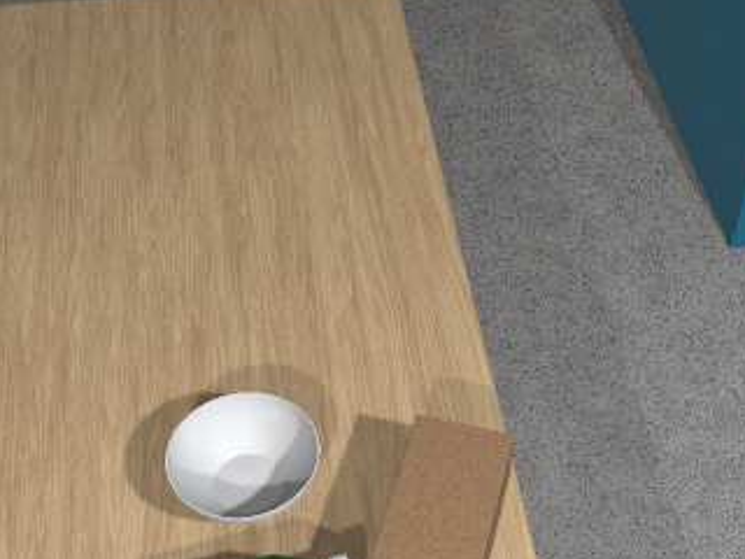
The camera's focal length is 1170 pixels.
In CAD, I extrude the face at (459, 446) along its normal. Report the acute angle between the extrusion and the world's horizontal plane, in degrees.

90°

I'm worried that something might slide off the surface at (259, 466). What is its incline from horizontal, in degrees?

2°

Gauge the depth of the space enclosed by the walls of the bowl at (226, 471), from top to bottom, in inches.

1.7 inches

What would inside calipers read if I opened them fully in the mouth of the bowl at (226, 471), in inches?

4.6 inches

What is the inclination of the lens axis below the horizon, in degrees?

47°

